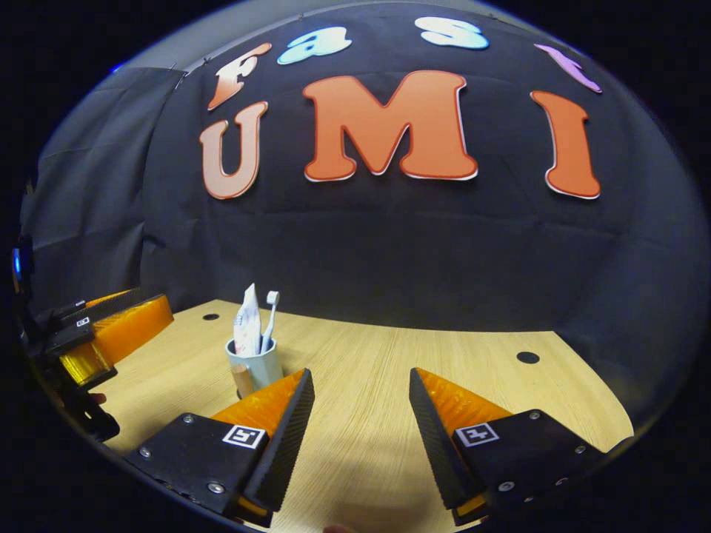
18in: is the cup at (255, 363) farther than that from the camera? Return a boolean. False
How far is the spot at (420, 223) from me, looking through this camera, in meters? Approx. 0.455m
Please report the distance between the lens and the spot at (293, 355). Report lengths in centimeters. Approx. 43.5cm
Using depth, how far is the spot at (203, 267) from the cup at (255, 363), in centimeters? Approx. 62.7cm
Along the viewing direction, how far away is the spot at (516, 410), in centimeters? Approx. 22.2cm
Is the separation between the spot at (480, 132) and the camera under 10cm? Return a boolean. False
